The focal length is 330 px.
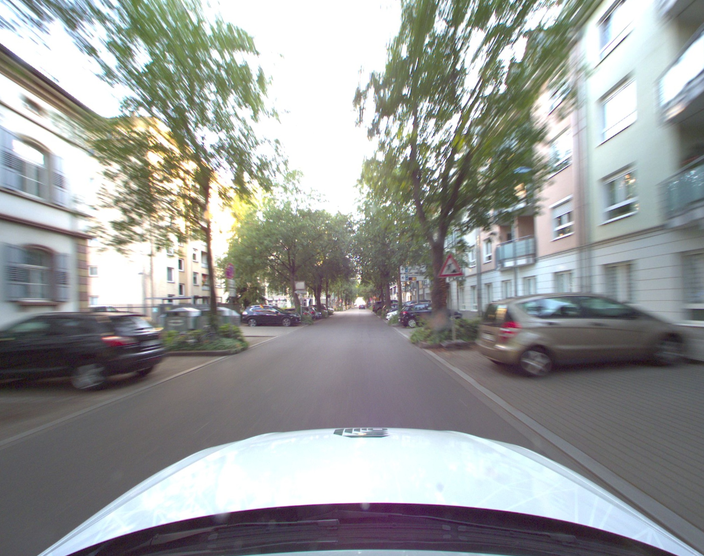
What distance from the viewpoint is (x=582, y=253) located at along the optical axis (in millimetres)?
12850

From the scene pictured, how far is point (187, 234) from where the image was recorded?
13533 millimetres

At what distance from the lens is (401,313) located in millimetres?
20578

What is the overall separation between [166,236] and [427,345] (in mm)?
11508

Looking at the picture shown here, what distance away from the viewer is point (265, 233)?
77.2ft

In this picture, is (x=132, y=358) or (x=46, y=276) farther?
(x=46, y=276)

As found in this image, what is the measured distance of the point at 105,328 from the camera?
6.81 metres

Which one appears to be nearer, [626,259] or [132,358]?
[132,358]

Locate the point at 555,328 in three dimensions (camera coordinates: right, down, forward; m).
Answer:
(3.93, 0.98, 6.23)

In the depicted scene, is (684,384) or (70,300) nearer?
(684,384)

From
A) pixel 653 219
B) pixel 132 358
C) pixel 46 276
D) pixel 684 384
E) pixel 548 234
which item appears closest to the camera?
pixel 684 384

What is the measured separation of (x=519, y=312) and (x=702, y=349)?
4216 millimetres

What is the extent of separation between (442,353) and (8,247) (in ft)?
45.8

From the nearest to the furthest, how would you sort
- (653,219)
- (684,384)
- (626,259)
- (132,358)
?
(684,384) → (132,358) → (653,219) → (626,259)

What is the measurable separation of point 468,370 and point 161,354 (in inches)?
279

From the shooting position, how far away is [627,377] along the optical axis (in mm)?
5322

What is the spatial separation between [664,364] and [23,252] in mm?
17764

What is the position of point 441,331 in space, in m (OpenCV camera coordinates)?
(3.09, 1.86, 11.22)

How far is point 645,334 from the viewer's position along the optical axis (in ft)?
20.0

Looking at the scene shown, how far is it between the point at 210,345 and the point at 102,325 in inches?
188

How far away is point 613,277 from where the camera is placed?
38.5 feet

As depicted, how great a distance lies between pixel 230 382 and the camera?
22.0 ft

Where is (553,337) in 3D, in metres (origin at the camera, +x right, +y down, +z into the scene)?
(3.88, 1.15, 6.21)
